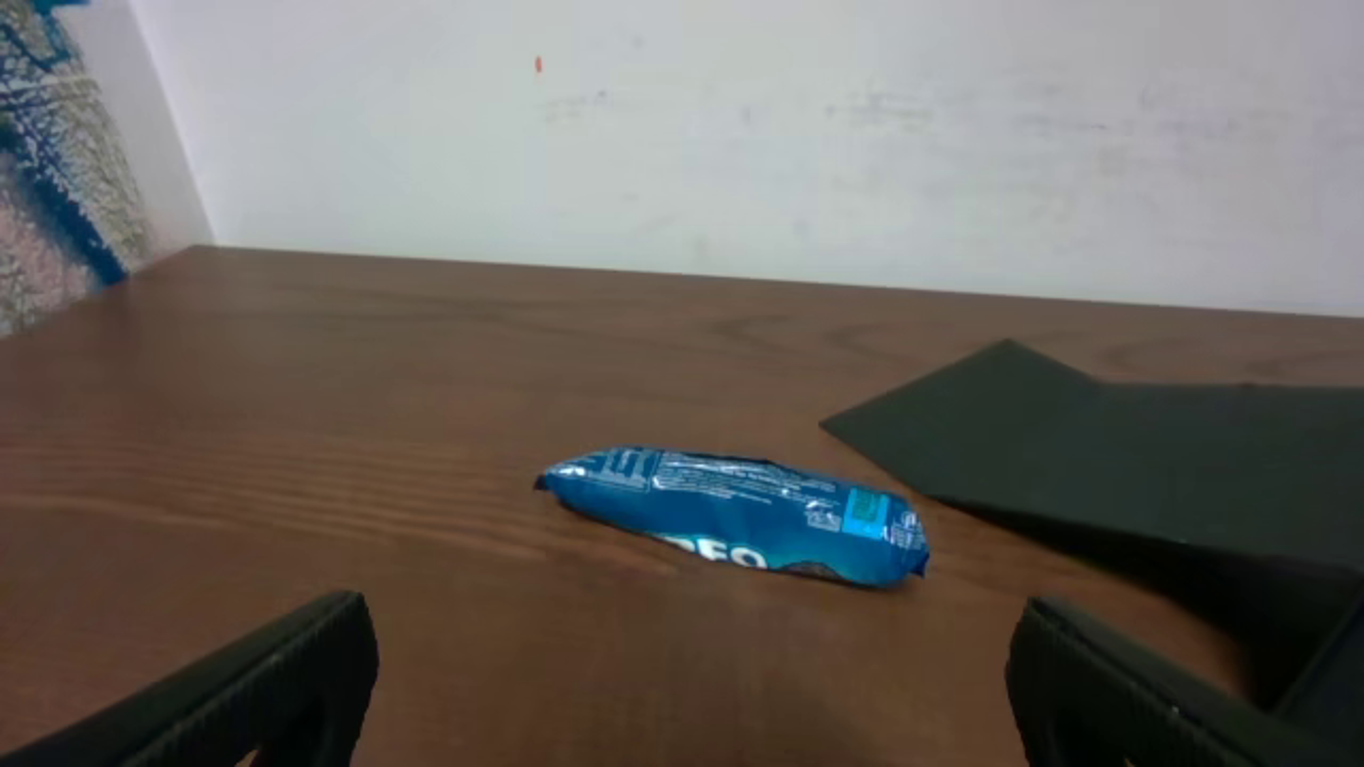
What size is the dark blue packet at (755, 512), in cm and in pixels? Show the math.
Real size ~ 17.6 cm
Endpoints: (545, 473), (926, 545)
Size in pixels = sqrt((926 - 545)**2 + (545 - 473)**2) = 388 px
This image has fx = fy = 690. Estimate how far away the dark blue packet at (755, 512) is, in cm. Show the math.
Distance from the camera = focal length * real size / size in pixels = 690 * 17.6 / 388 = 31.3 cm
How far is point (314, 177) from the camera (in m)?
0.631
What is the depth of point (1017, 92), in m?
0.524
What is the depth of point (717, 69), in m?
0.543
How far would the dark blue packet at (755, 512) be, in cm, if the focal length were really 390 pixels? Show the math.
Distance from the camera = focal length * real size / size in pixels = 390 * 17.6 / 388 = 17.7 cm
